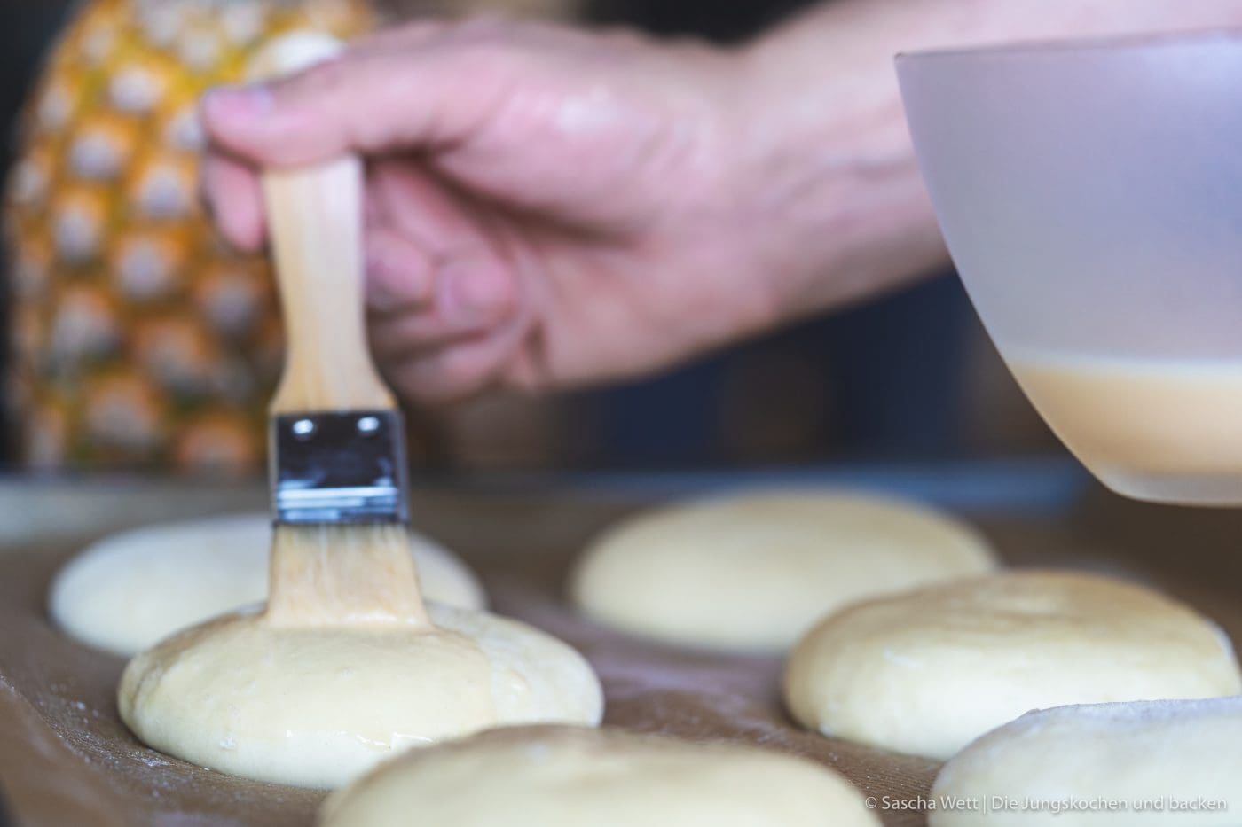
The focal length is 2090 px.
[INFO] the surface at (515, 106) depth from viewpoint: 64.0 cm
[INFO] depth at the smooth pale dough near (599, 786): 41.1 cm
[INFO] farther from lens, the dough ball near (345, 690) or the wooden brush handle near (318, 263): the wooden brush handle
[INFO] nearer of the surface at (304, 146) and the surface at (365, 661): the surface at (365, 661)
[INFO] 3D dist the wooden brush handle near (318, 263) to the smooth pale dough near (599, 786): 22.0 cm
